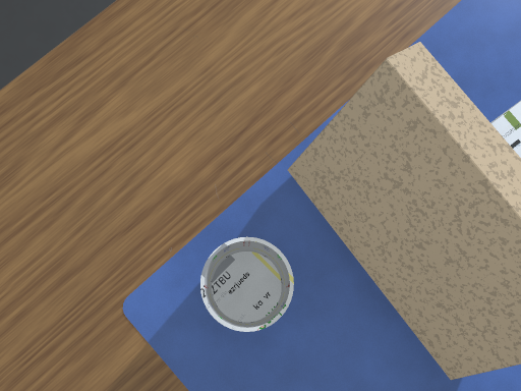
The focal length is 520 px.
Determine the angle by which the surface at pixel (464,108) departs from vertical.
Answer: Roughly 63 deg.
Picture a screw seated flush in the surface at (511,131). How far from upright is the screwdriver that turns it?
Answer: Roughly 0 deg.
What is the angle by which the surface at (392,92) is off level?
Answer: Roughly 63 deg.
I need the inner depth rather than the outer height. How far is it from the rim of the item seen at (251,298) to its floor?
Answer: Roughly 5.1 centimeters.
